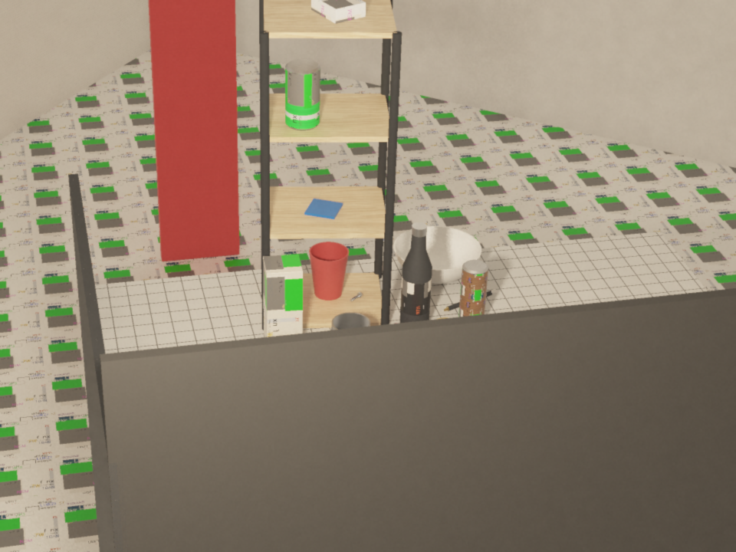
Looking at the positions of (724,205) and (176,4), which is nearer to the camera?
(176,4)

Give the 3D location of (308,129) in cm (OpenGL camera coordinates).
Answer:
(-11.3, 27.8, -285.2)

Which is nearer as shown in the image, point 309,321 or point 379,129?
point 379,129

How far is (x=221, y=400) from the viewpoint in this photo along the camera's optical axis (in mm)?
2240

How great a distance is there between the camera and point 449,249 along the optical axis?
10.823 ft

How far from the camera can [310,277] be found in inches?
126.20

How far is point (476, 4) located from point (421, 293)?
10.523 ft

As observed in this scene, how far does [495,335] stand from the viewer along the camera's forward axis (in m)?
2.30

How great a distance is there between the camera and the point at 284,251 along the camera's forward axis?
5.17 m

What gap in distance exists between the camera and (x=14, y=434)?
4251 millimetres

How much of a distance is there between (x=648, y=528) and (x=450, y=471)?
40.8cm

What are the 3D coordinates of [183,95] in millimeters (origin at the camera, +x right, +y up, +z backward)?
(-587, 575, -4785)

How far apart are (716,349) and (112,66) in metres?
4.43

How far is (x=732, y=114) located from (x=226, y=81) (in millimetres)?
2058

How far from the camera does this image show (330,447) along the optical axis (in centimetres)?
233.4

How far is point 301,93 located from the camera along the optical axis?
9.224 feet

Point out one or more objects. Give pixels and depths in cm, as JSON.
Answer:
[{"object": "bottle", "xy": [416, 278], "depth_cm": 298.8}, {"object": "cup", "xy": [328, 269], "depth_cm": 307.7}]

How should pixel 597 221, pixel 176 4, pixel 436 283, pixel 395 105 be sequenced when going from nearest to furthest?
pixel 395 105 < pixel 436 283 < pixel 176 4 < pixel 597 221
